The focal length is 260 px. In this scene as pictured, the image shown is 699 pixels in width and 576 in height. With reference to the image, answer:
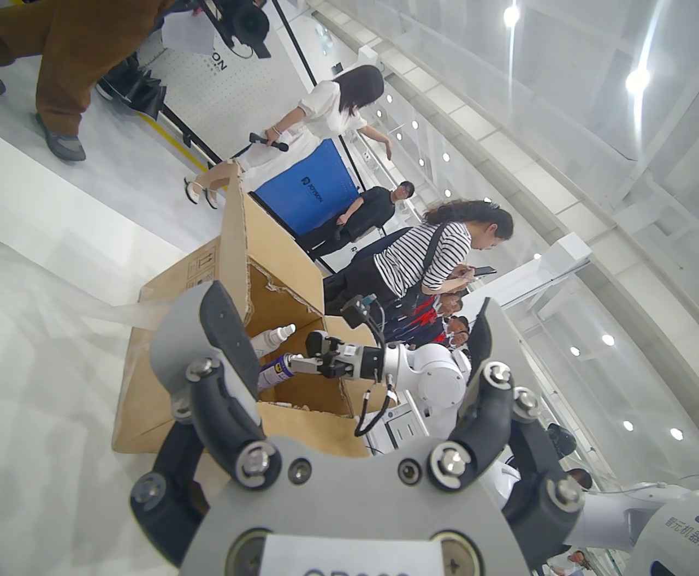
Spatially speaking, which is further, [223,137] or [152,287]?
[223,137]

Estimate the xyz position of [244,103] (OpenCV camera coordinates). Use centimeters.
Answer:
(-88.0, -147.1, 200.6)

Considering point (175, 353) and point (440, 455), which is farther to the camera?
point (175, 353)

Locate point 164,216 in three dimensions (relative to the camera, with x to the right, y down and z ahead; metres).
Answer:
(-1.125, -0.428, 1.497)

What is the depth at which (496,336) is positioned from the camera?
0.095m

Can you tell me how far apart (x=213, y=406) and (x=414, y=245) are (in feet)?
4.337

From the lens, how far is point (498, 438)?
65mm

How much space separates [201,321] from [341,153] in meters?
3.065

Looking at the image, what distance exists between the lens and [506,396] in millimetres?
74

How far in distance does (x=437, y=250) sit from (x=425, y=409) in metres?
0.977

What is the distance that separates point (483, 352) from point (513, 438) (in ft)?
0.092

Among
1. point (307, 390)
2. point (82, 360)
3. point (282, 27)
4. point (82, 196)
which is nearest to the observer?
point (82, 360)

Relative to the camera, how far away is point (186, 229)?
1.635 meters

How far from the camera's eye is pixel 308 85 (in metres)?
2.144

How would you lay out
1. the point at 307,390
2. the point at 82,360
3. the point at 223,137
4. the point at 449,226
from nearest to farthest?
the point at 82,360 → the point at 307,390 → the point at 449,226 → the point at 223,137

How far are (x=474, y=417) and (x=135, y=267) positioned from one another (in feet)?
1.697

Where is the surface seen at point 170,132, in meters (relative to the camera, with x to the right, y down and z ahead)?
(-1.448, -1.224, 1.956)

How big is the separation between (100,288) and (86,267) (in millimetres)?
34

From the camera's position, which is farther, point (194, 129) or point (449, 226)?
point (194, 129)

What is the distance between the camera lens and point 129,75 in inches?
58.64

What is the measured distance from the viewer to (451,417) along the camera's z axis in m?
0.409

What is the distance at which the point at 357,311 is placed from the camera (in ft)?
1.321

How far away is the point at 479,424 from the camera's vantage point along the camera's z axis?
6.8 cm
